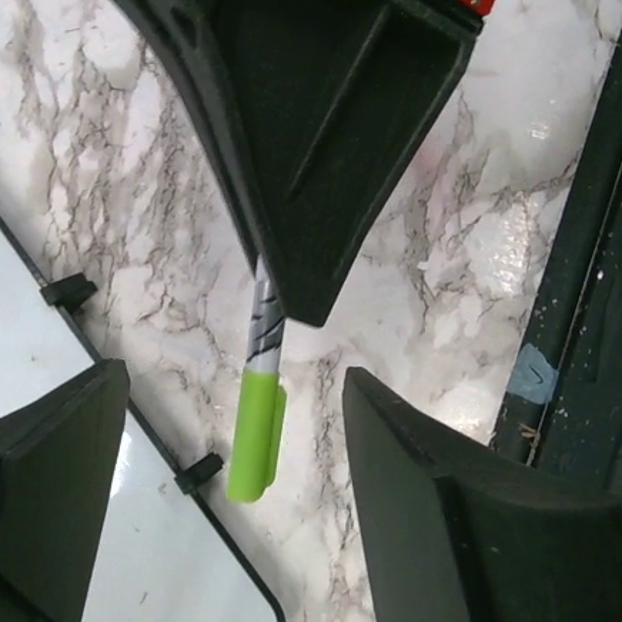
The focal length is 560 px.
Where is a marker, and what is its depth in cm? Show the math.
Pixel: (263, 397)
Opposite edges: (249, 501), (276, 296)
Size in pixels = sqrt((276 - 249)**2 + (501 - 296)**2) = 207 px
Physical size ~ 6.3 cm
Depth = focal length * physical size / size in pixels = 560 * 6.3 / 207 = 17.0 cm
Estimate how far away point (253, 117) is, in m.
0.132
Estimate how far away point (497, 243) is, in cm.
35.8
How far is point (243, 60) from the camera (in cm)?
12.8
